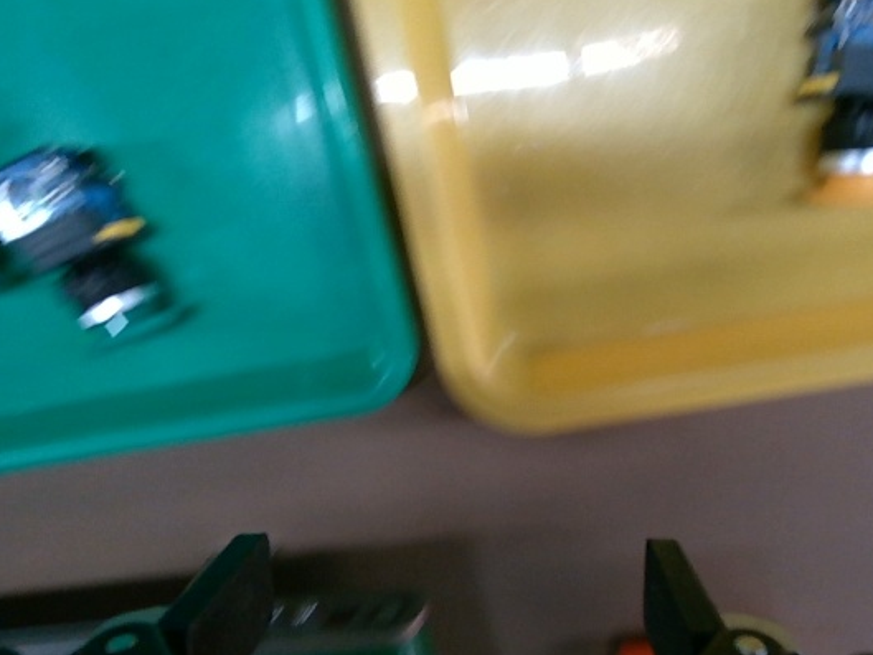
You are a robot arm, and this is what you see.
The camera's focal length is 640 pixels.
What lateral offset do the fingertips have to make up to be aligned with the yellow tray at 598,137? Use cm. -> right by 4.8 centimetres
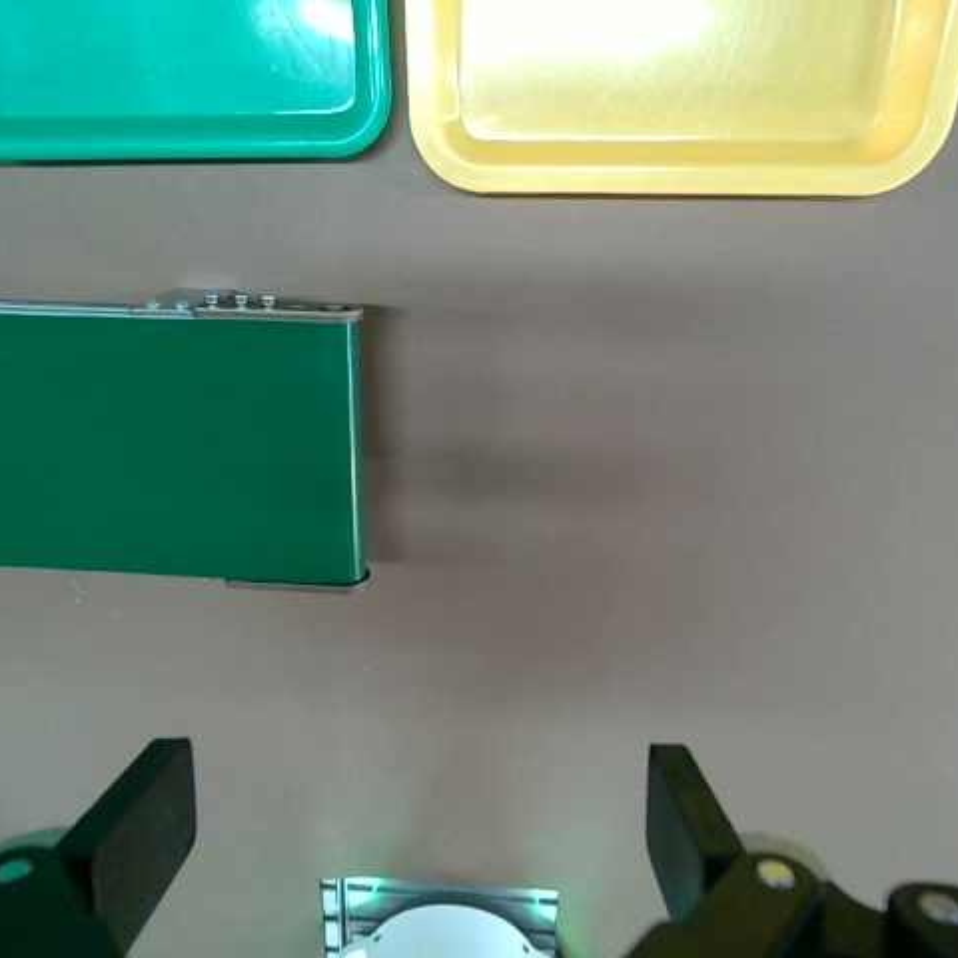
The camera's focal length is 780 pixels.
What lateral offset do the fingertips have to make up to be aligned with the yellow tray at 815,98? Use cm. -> right by 18.6 centimetres
